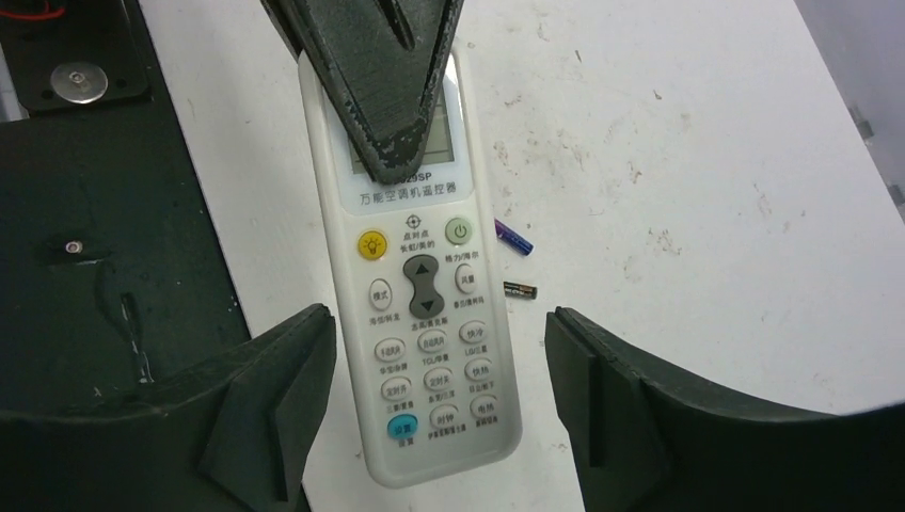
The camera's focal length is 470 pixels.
Input: Work out how far left or right the purple-blue battery at x=507, y=235 is from the claw. [centimeters] A rough figure will do.
Output: 5 cm to the right or so.
Input: remaining fingertip advance to the purple-blue battery at x=507, y=235 in centimeters? A rough figure will do.
Output: The purple-blue battery at x=507, y=235 is 16 cm ahead.
Input: How far is the fingertip position from the white remote control at x=410, y=229 in centimeters? A rough figure will do.
Output: 3 cm from the fingertips.
